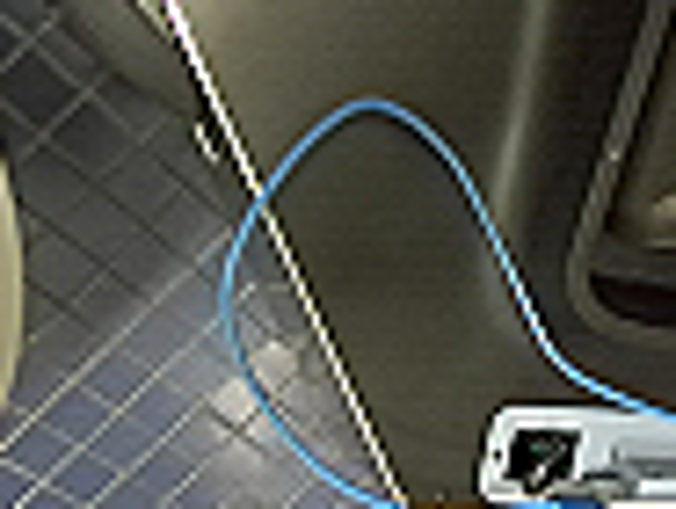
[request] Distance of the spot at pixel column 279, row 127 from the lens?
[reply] It's about 27.2 centimetres away.
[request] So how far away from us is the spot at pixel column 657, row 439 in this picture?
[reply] About 33.8 centimetres.
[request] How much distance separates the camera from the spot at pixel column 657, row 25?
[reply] It's about 25.1 centimetres away.
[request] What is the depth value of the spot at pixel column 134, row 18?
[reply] Roughly 28.8 centimetres from the viewpoint.
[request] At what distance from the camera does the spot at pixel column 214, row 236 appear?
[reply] The depth is 61.5 centimetres.
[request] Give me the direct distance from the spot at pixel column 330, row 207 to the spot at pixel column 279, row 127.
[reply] About 3.9 centimetres apart.
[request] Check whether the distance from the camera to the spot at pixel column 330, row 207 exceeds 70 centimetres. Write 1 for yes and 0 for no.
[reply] 0
